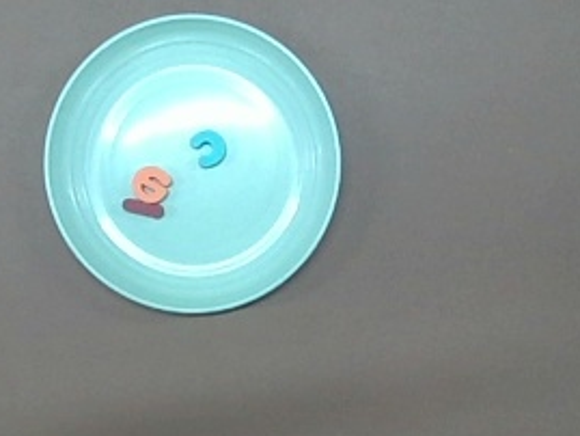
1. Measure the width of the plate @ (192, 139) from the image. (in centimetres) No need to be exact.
20
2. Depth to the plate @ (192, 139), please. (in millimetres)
573
